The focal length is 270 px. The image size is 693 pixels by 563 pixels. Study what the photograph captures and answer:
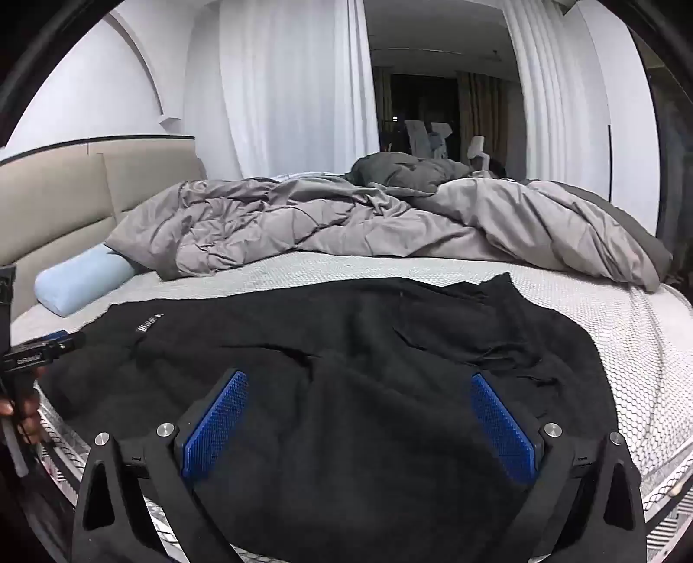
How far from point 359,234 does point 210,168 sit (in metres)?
2.149

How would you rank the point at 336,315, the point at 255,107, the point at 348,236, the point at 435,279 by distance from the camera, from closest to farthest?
the point at 336,315
the point at 435,279
the point at 348,236
the point at 255,107

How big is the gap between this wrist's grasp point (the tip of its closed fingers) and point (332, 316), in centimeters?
26.6

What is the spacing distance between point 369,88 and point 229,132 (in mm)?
1310

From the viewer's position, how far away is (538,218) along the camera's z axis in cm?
51.7

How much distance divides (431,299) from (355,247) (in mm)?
390

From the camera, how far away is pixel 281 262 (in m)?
0.749

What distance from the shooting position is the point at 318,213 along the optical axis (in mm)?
826

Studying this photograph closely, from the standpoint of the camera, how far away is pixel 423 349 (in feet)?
0.983

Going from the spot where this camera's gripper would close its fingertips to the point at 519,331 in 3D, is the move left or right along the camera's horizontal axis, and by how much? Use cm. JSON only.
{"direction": "right", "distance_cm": 20.7}

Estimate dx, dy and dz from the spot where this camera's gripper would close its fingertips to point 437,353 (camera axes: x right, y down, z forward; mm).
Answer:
(96, 30, 161)

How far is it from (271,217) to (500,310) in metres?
0.742

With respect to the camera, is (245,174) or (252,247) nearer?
(252,247)

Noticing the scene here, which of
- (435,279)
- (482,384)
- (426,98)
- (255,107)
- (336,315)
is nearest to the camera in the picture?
(482,384)

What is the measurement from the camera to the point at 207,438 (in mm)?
69

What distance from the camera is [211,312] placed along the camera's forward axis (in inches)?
17.40

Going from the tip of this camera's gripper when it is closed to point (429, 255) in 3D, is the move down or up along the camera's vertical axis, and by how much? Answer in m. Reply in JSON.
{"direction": "up", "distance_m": 0.144}

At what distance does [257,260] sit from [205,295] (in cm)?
24.3

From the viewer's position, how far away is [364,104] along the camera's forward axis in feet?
5.745

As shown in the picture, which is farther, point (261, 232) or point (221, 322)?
point (261, 232)

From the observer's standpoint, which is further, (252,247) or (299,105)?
(299,105)

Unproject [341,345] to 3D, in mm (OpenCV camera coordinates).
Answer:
(-13, 62, 324)

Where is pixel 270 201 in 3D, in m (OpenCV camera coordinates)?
(-0.324, -0.373, 0.970)

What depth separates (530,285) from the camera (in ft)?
1.601

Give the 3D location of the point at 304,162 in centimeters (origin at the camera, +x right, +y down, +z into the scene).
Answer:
(-41.9, -116.6, 209.5)

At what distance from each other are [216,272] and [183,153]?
1.802 metres

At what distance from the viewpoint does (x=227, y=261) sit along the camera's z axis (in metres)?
0.745
